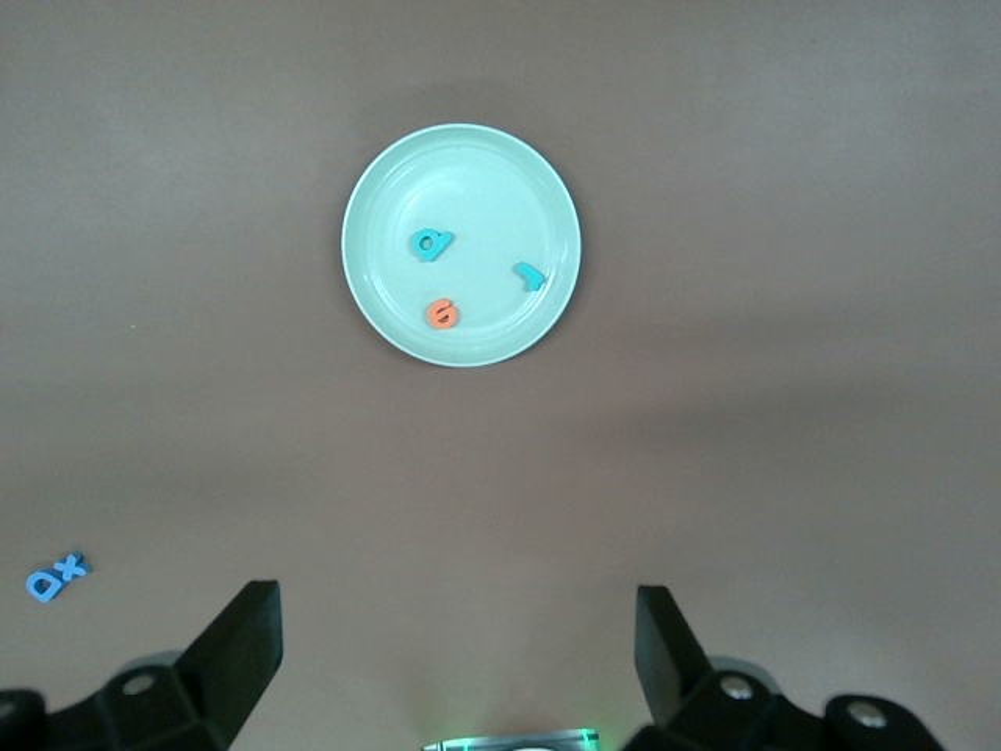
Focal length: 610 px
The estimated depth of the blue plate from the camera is 508 millimetres.
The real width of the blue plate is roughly 196 millimetres.
